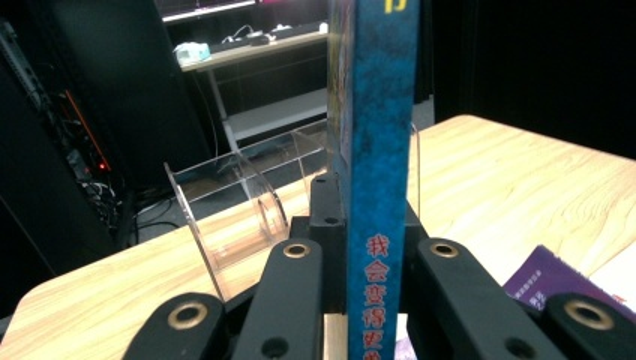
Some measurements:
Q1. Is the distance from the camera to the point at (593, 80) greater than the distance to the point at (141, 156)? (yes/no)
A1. No.

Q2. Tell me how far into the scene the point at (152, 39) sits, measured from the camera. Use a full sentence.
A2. The range from the camera to the point at (152, 39) is 4.5 feet.

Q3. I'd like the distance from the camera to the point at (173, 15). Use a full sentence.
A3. From where the picture was taken, the point at (173, 15) is about 4.9 feet away.

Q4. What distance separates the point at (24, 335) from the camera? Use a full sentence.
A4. The scene depth at the point at (24, 335) is 1.2 feet.

